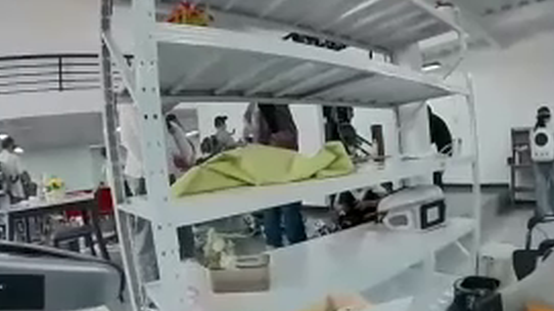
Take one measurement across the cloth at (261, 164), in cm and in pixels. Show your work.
Physical size ≈ 54.2 cm
Opposite edges: (184, 174), (347, 155)
Size in pixels = √((347 - 184)² + (174 - 155)²) = 164 px
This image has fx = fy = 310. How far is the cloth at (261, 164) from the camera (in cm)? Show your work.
Depth = focal length × physical size / size in pixels = 310 × 54.2 / 164 = 102.5 cm
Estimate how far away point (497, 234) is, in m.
3.264
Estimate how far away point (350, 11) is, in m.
1.481
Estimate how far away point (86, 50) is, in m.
5.858
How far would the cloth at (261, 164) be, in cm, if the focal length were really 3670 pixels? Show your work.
Depth = focal length × physical size / size in pixels = 3670 × 54.2 / 164 = 1212.9 cm
